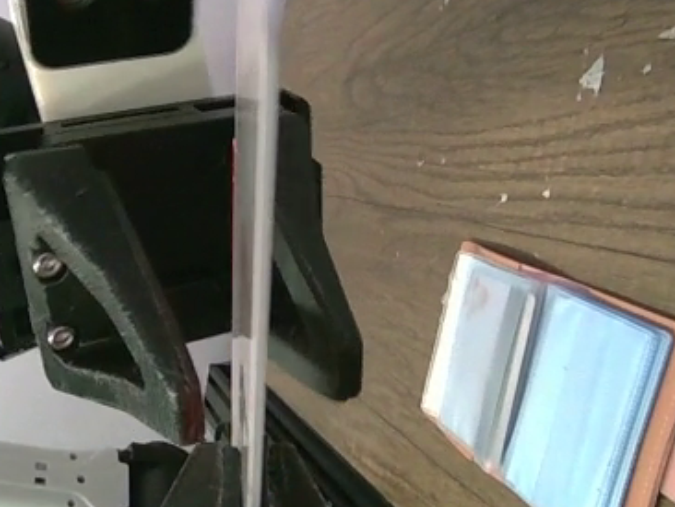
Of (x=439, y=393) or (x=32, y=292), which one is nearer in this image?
(x=32, y=292)

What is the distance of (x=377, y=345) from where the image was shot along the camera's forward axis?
508mm

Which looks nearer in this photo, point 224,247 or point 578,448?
point 224,247

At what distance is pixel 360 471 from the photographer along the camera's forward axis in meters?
0.51

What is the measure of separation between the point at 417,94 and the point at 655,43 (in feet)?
0.65

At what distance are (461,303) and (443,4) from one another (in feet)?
0.68

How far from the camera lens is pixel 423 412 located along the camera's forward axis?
0.45 m

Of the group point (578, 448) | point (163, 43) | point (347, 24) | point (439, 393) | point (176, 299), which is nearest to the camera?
point (163, 43)

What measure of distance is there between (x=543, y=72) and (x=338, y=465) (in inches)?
12.27

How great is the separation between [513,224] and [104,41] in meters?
0.27

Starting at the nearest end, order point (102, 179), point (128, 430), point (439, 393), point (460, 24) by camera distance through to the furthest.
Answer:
point (102, 179), point (439, 393), point (460, 24), point (128, 430)

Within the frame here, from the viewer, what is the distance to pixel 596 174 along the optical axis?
34.2 centimetres

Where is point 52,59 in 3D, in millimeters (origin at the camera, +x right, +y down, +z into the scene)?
(-71, -49, 171)

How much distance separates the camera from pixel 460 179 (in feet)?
1.45

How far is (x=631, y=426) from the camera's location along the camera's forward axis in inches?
11.79

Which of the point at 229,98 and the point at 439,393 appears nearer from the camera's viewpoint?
the point at 229,98

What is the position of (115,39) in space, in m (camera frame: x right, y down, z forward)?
(-0.056, -0.054, 0.175)

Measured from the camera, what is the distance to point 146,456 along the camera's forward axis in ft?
1.77

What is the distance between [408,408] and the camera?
1.514 ft

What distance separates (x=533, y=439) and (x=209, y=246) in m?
0.20

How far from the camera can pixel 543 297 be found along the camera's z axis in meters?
0.35

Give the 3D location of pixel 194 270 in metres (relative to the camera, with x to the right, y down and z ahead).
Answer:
(-0.042, 0.005, 0.208)

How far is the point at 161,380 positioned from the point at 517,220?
0.28 metres
